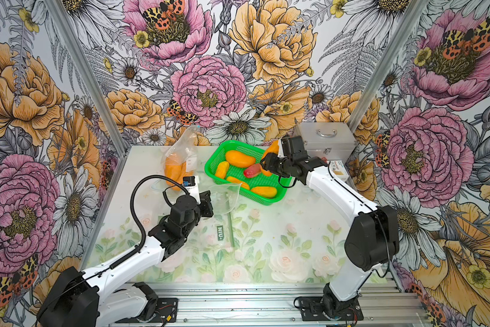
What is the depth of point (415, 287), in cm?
79.6
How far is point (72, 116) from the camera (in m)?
0.860
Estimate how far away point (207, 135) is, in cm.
121.3
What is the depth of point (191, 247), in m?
0.892
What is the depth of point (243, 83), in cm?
98.9
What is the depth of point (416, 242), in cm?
78.4
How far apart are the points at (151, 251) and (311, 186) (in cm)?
45.0
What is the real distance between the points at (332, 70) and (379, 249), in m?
0.753
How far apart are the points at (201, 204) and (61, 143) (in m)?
0.547
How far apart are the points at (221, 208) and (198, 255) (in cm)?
22.9
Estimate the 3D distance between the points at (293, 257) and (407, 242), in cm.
40.6
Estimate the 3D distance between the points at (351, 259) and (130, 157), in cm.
109.5
